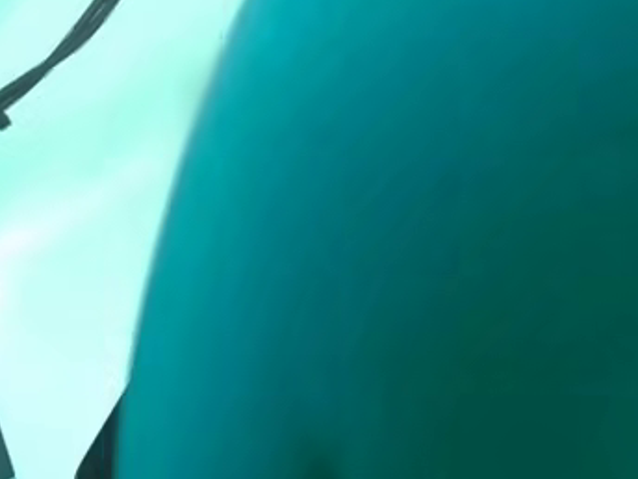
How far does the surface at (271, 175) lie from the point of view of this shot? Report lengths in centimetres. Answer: It's roughly 8.3 centimetres from the lens.
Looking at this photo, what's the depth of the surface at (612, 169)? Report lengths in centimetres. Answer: I'd estimate 7.9 centimetres.
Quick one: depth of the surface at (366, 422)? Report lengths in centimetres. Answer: Roughly 7.3 centimetres from the viewpoint.
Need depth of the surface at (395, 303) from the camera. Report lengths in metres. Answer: Around 0.077 metres.
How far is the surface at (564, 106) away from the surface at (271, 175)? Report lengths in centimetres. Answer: I get 3.1 centimetres.
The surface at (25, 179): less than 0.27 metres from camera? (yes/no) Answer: no
